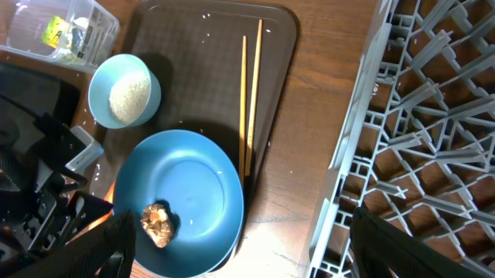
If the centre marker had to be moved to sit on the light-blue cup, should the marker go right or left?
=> left
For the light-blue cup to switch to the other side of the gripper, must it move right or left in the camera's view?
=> right
